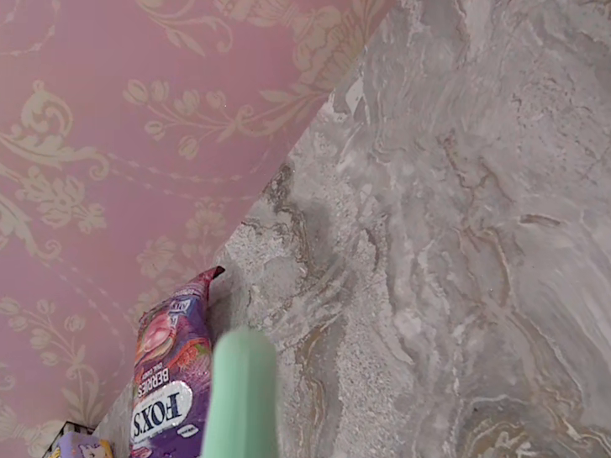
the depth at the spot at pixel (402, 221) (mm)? 418
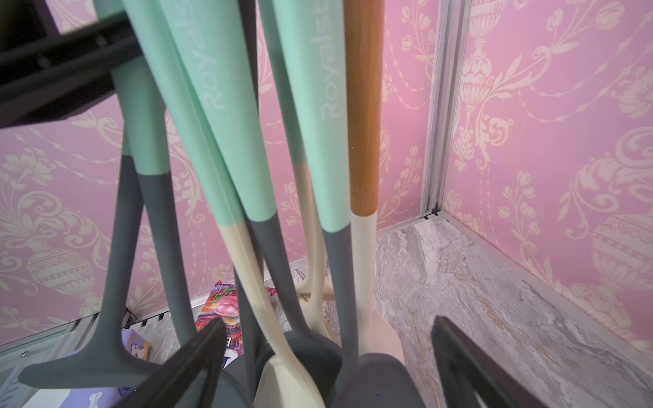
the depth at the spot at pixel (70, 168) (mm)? 339
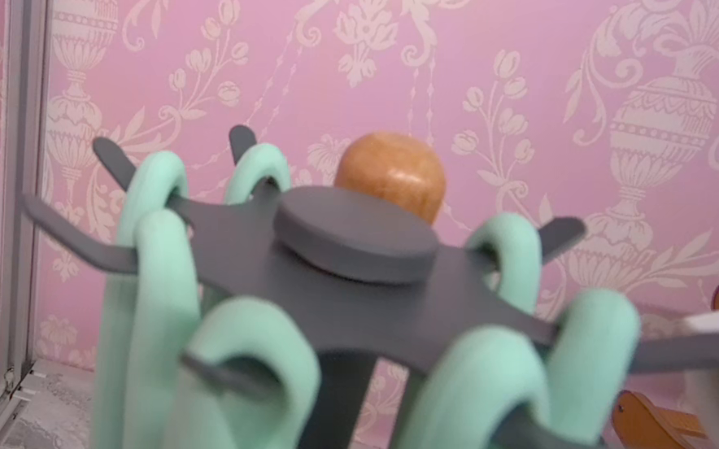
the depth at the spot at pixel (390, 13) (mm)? 528
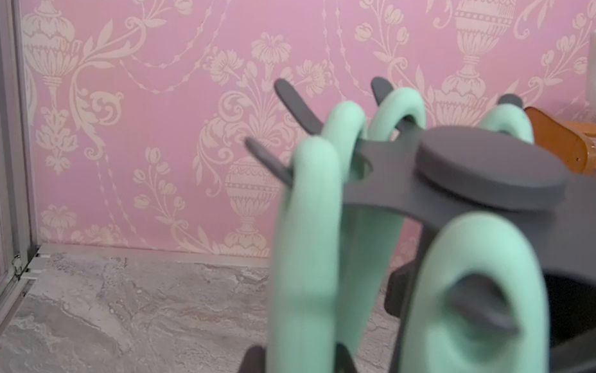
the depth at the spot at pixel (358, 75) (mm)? 578
